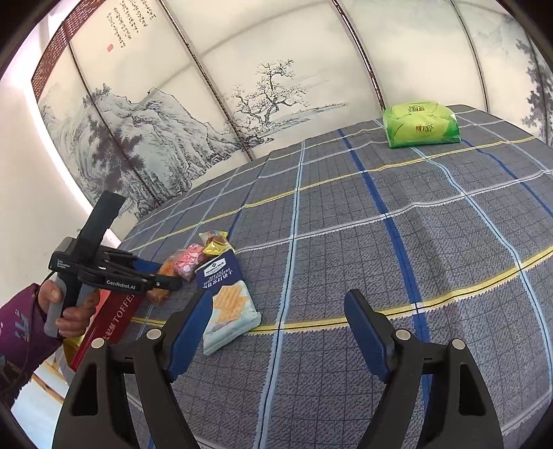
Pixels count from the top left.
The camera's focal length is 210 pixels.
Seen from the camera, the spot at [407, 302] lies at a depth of 12.5 centimeters.
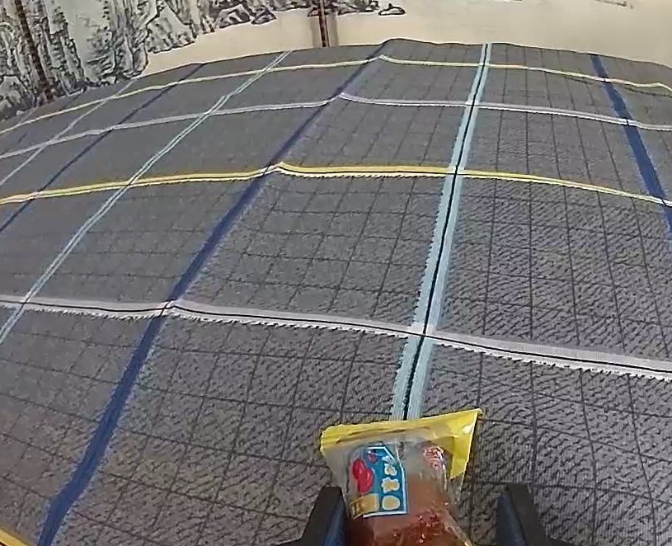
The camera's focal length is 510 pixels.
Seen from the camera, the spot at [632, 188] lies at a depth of 22.5 centimeters.
